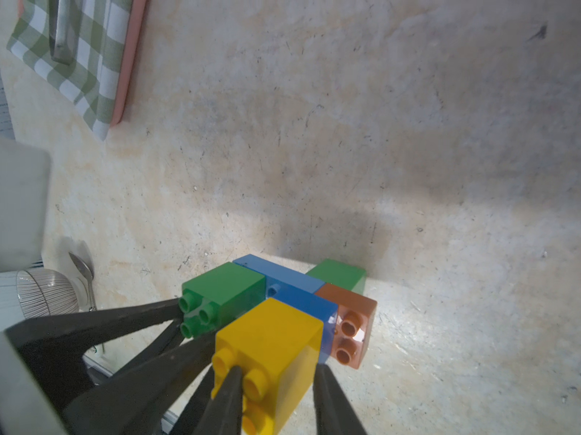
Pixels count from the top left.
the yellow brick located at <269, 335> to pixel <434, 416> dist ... 16.7 centimetres
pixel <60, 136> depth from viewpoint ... 35.3 centimetres
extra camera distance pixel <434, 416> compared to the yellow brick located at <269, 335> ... 8.1 centimetres
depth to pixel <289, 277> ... 14.1 centimetres
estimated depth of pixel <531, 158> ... 13.4 centimetres
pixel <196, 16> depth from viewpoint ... 21.4 centimetres
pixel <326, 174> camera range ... 18.3 centimetres
